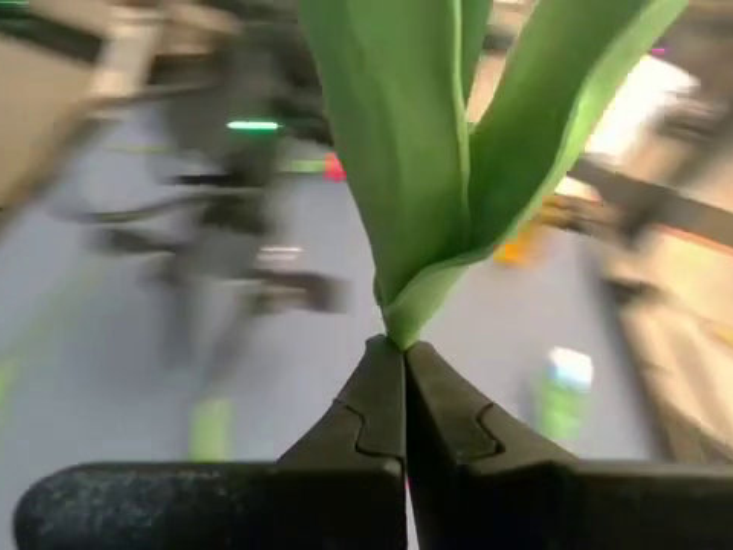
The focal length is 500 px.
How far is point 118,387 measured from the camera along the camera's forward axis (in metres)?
0.397

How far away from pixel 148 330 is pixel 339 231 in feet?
0.898

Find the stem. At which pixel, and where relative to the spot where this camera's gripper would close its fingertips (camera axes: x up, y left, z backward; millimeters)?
[391, 330], offset (7, 2, 4)

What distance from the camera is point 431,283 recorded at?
99 mm

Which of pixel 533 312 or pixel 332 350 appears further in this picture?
pixel 533 312

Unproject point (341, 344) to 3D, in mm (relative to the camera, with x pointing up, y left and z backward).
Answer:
(-71, 26, -508)

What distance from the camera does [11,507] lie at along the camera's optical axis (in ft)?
1.035

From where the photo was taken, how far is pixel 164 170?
60.7cm

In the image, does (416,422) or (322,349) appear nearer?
(416,422)

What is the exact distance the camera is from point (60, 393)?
1.241ft

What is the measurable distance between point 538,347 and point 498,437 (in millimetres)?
580

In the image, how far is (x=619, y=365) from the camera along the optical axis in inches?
24.92

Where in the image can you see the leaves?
(423, 138)

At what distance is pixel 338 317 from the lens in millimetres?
534

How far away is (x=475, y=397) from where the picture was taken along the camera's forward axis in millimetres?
76

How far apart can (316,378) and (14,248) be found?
31.4cm

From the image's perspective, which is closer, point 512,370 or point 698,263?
point 512,370

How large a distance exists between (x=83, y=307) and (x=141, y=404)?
11.4 centimetres

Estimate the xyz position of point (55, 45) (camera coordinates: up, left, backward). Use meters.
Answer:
(0.341, 0.461, -0.713)
